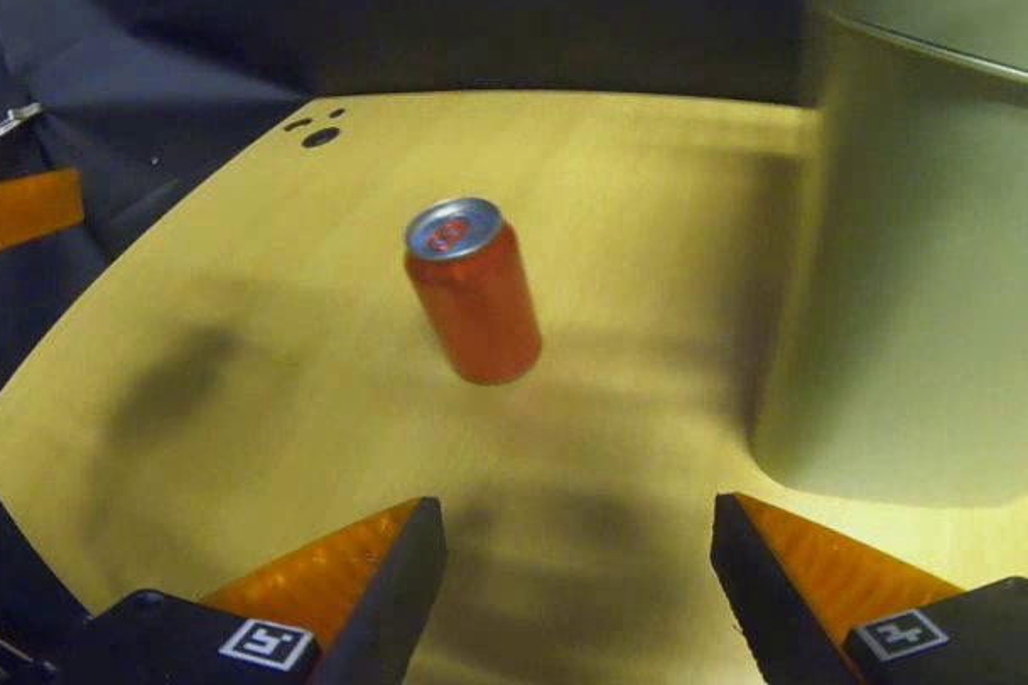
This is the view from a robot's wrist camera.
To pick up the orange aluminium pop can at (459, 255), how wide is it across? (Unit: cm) I'd put it at 5.6 centimeters.
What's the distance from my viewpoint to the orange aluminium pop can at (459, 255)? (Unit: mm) About 260 millimeters from the camera.
